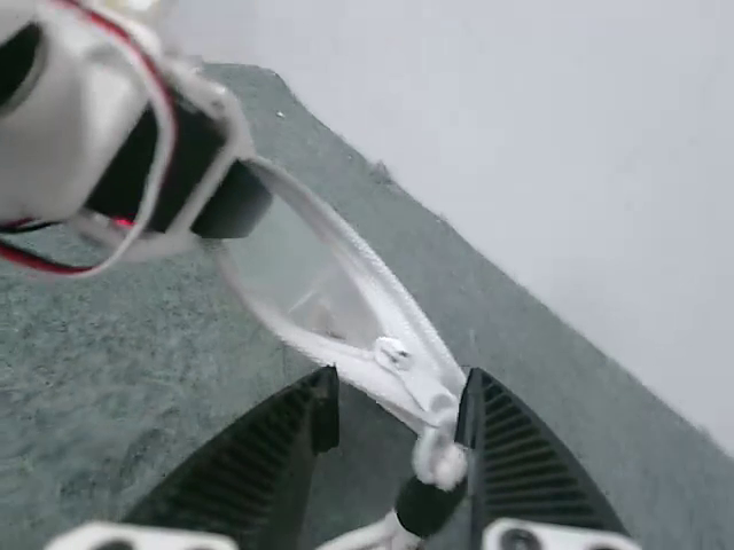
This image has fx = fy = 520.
| range to the point at (158, 448) | 27 cm. |
| the point at (407, 128) / the point at (158, 448) distance | 43 cm. |
| depth to the point at (39, 524) | 23 cm. |
| 3D distance between the point at (625, 162) and the point at (123, 370) | 42 cm. |
| the point at (219, 529) z distance from camera | 8 cm. |
